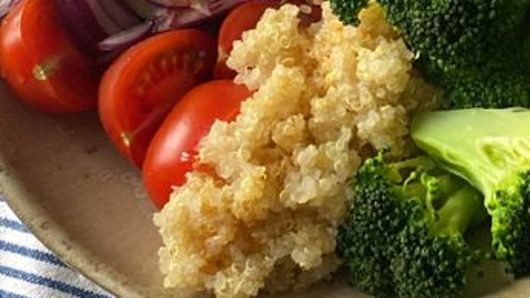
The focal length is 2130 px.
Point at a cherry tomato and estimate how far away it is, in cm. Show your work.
Location: (152, 85)
Opposite edges: (109, 137), (198, 29)
Span in the image = √((198 − 109)² + (137 − 29)²) = 140 px
True span ≈ 3.7 cm
Depth = focal length × true span / span in the image = 2130 × 3.7 / 140 = 56.3 cm
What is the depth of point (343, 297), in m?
0.54
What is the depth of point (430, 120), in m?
0.56
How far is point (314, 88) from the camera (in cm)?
55.1
